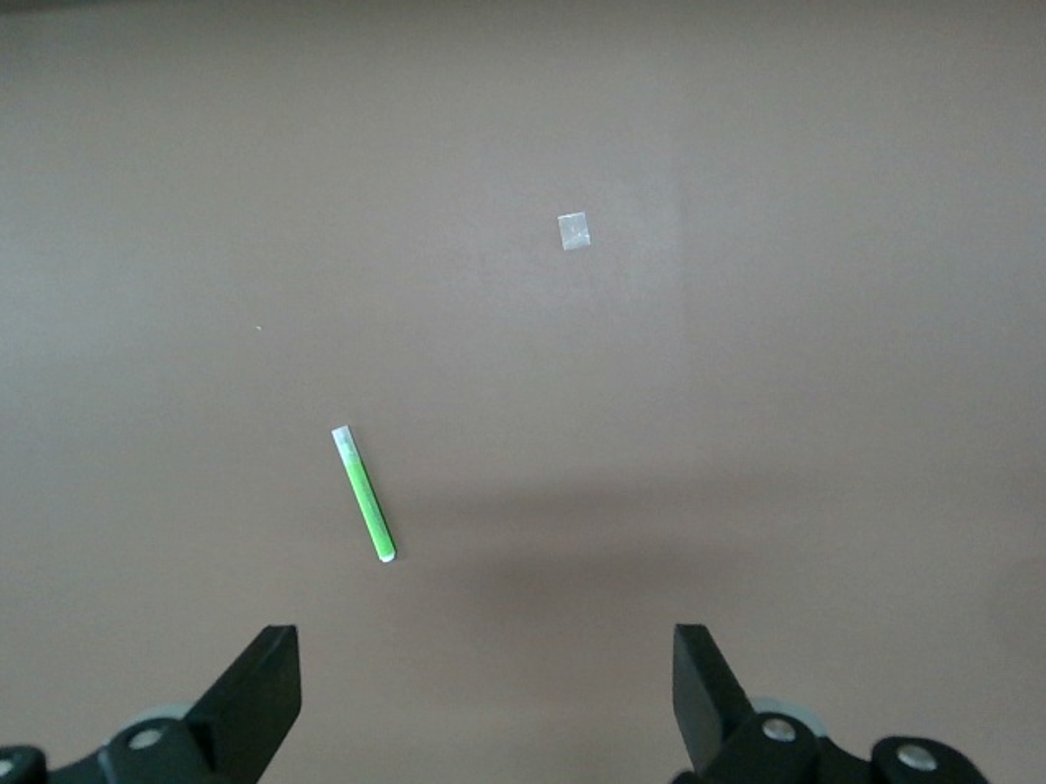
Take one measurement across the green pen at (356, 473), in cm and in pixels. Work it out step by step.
Actual size ≈ 13.1 cm
Opposite edges: (339, 427), (390, 560)
Apparent size = √((390 − 339)² + (560 − 427)²) = 142 px
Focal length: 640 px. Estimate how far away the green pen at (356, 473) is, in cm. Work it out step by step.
Depth = focal length × actual size ÷ apparent size = 640 × 13.1 ÷ 142 = 59.0 cm
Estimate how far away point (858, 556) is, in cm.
55.2
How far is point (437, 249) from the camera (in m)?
0.56
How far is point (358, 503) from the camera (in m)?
0.59
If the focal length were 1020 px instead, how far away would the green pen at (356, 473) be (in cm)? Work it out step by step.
Depth = focal length × actual size ÷ apparent size = 1020 × 13.1 ÷ 142 = 94.1 cm
